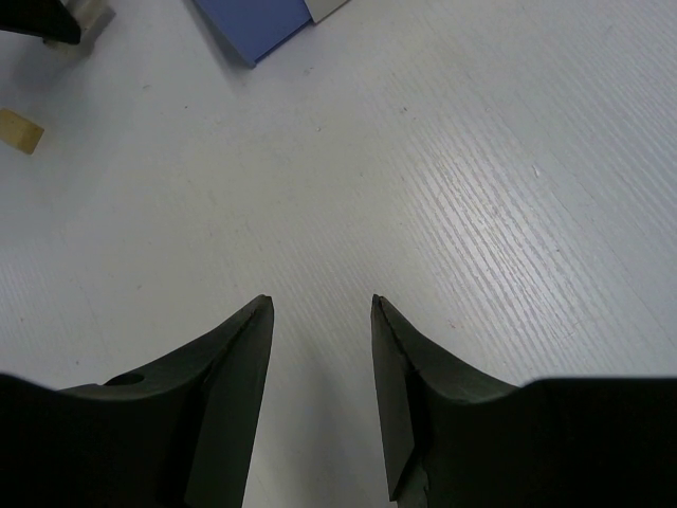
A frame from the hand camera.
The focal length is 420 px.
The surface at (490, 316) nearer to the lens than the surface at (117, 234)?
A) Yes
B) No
A) Yes
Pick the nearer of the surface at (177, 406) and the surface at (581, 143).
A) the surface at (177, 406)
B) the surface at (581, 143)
A) the surface at (177, 406)
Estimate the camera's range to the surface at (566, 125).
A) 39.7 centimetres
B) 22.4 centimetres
B) 22.4 centimetres
